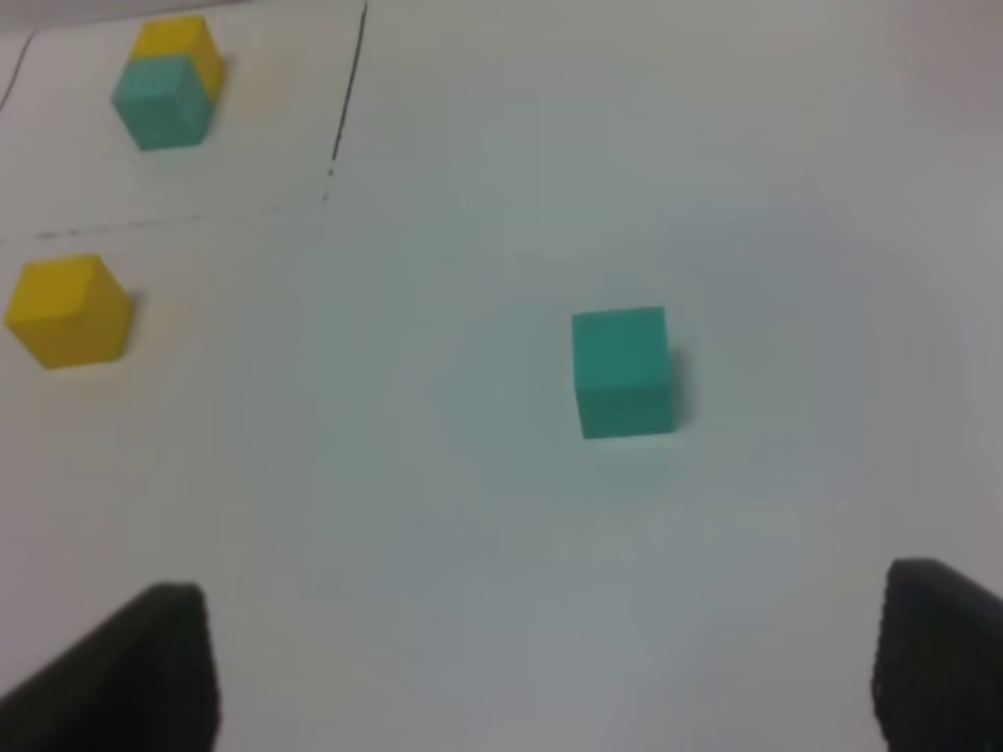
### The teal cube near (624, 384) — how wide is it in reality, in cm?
4.0 cm

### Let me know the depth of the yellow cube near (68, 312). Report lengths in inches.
18.1 in

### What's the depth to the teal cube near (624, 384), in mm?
389 mm

